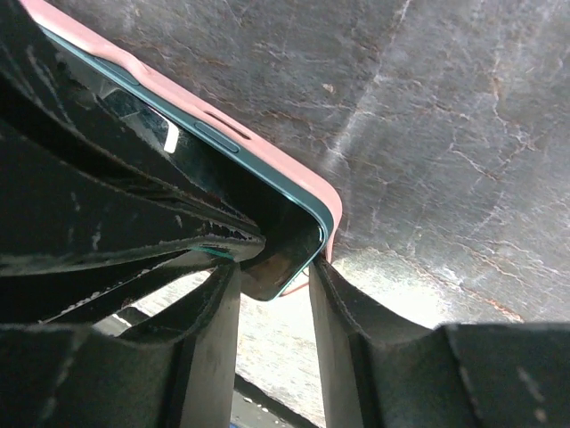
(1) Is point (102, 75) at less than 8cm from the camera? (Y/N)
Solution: N
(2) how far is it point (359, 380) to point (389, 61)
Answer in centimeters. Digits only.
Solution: 8.4
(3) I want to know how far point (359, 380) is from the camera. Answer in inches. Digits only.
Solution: 2.4
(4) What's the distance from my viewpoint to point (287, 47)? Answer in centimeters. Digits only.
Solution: 10.7
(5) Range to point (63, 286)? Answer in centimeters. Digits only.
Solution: 8.2
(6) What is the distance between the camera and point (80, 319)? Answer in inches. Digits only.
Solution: 3.9
